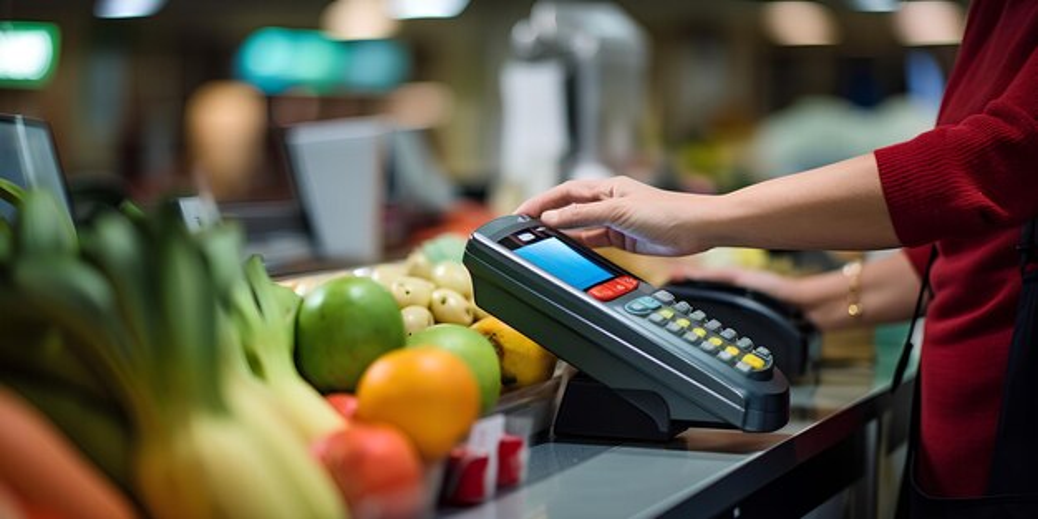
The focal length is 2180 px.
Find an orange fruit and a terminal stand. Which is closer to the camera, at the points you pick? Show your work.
Orange fruit: pixel (421, 397), depth ≈ 115.0 cm
Terminal stand: pixel (614, 413), depth ≈ 141.2 cm
Comparison: 115.0 < 141.2
Closer to the camera: orange fruit
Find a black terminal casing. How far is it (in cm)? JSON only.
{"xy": [617, 335], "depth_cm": 137.3}
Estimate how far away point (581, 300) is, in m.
1.380
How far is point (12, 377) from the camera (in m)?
1.082
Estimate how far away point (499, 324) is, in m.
1.440
